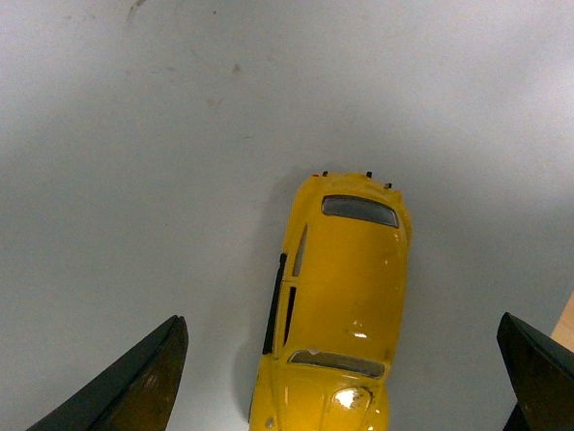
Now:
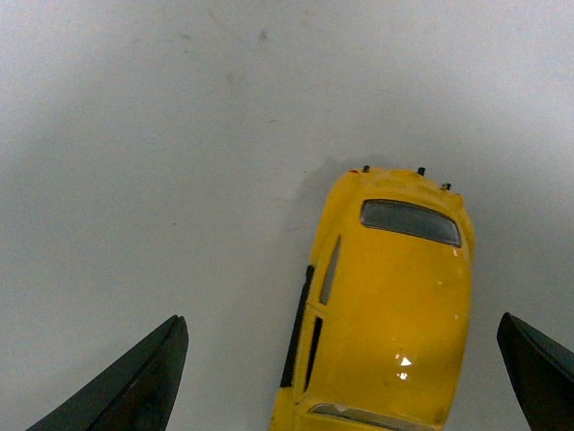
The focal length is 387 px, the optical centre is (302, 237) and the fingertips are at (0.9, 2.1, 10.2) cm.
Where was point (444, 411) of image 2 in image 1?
[391, 350]
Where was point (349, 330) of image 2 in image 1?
[317, 293]
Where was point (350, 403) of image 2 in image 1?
[320, 347]
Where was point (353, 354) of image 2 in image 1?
[321, 311]
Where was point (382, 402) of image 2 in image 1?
[344, 345]
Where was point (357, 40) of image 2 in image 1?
[313, 71]
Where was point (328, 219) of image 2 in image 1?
[296, 214]
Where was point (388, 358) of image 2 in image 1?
[348, 311]
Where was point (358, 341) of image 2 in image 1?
[324, 301]
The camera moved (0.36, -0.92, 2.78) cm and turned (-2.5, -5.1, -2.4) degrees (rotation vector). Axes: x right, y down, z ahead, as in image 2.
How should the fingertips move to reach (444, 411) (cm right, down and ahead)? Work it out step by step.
In image 1: (391, 350)
Lens distortion: small
Corrected for the turn = (391, 350) rotated by (2.5, 5.1, 2.4) degrees = (422, 339)
Parallax in y = 339 - 411 = -72 px
Pixels from centre = 339 - 237 = 102 px
Depth = (focal length · move down - pixels from centre · move ahead) / parallax = (387 · (-0.92) - 102 · 2.78) / (-72) = (-356.04 - 283.56) / (-72) = -639.6 / (-72) = 8.9 cm
Right of the camera = (x - centre x) · depth / focal length = (444 - 302) · 8.9 / 387 = 3.3 cm
Down from the camera = (y - centre y) · depth / focal length = (411 - 237) · 8.9 / 387 = 4.0 cm
From the fingertips = (right, down, depth) - fingertips = (3.3, 4.0, 8.9) - (0.9, 2.1, 10.2) = (2.4, 1.9, -1.3) cm
Between the fingers? maybe
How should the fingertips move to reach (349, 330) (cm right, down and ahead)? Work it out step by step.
In image 1: (317, 293)
Lens distortion: small
Corrected for the turn = (317, 293) rotated by (2.5, 5.1, 2.4) degrees = (350, 277)
Parallax in y = 277 - 330 = -53 px
Pixels from centre = 277 - 237 = 40 px
Depth = (focal length · move down - pixels from centre · move ahead) / parallax = (387 · (-0.92) - 40 · 2.78) / (-53) = (-356.04 - 111.2) / (-53) = -467.24 / (-53) = 8.8 cm
Right of the camera = (x - centre x) · depth / focal length = (349 - 302) · 8.8 / 387 = 1.1 cm
Down from the camera = (y - centre y) · depth / focal length = (330 - 237) · 8.8 / 387 = 2.1 cm
From the fingertips = (right, down, depth) - fingertips = (1.1, 2.1, 8.8) - (0.9, 2.1, 10.2) = (0.2, 0.0, -1.4) cm
Between the fingers? yes
